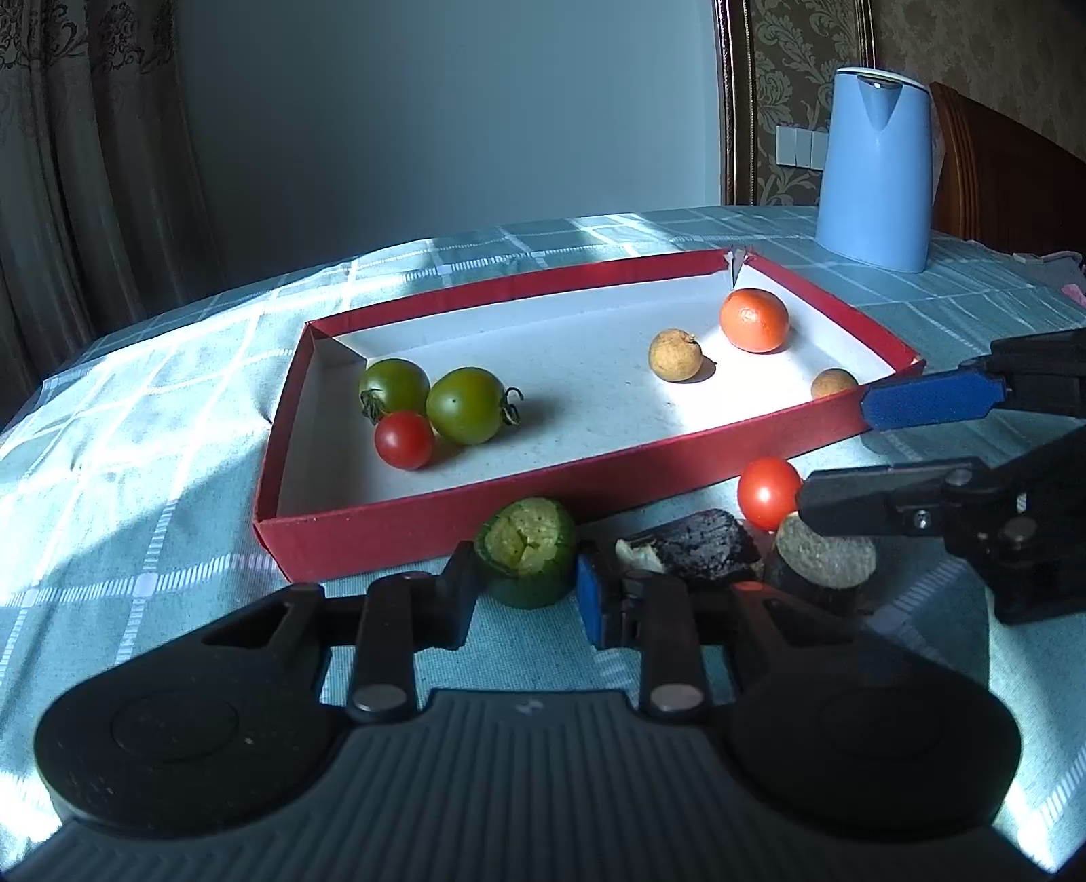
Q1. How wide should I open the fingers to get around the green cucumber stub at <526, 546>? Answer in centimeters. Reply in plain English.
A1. The real-world width of the green cucumber stub at <526, 546> is close to 2.7 cm.

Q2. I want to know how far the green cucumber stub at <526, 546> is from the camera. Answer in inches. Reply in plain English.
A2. The camera sees the green cucumber stub at <526, 546> at a depth of 5.8 in.

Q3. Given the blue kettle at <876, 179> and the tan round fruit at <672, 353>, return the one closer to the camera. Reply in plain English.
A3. Between the blue kettle at <876, 179> and the tan round fruit at <672, 353>, the one closer to the camera is the tan round fruit.

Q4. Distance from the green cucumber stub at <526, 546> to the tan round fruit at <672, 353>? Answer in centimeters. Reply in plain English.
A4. Straight-line distance, the tan round fruit at <672, 353> to the green cucumber stub at <526, 546>: 14.6 cm.

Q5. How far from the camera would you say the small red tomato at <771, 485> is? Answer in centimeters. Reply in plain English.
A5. Looking through the camera, the small red tomato at <771, 485> is about 16.8 cm away.

